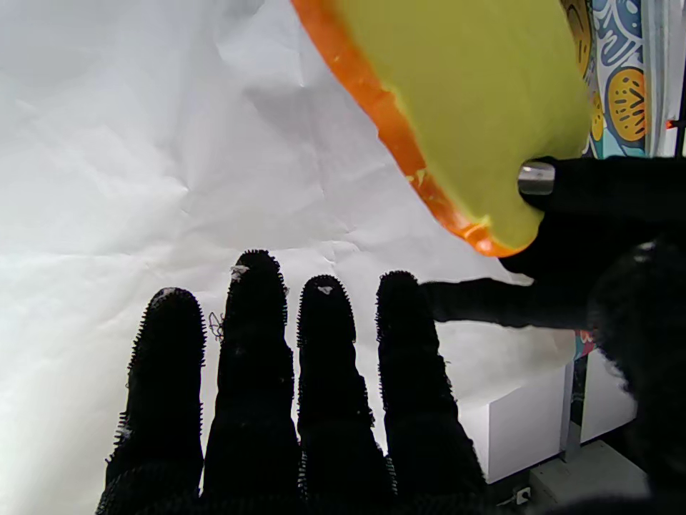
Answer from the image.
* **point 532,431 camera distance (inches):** 74.1
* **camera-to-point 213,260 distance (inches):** 29.5
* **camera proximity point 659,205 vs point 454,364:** point 659,205
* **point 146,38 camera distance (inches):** 25.2
